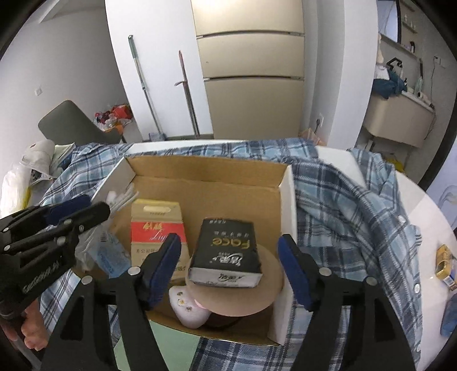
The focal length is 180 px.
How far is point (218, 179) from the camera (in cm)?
23.0
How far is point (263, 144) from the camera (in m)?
0.294
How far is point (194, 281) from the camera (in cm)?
11.2
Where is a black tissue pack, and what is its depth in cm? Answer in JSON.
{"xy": [226, 254], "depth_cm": 11.8}
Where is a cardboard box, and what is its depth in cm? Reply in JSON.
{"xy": [287, 200], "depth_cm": 17.4}
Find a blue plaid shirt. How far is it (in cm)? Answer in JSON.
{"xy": [343, 205], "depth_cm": 17.8}
